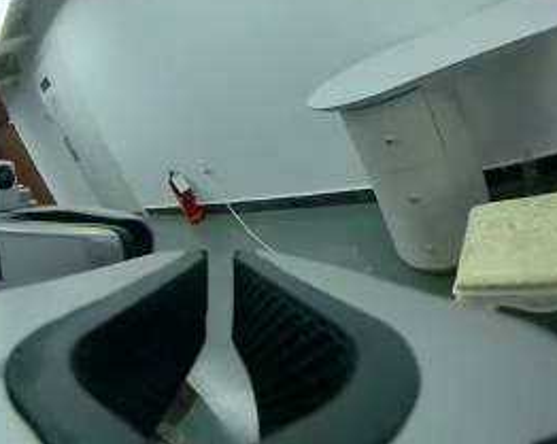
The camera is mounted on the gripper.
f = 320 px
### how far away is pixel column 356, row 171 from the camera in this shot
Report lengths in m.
1.59 m

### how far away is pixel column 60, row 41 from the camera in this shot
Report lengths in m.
1.92 m

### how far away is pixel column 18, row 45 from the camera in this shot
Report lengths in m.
2.21 m

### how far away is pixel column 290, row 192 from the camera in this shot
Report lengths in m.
1.86 m

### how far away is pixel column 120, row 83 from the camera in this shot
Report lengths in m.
1.91 m

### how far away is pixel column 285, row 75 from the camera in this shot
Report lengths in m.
1.39 m

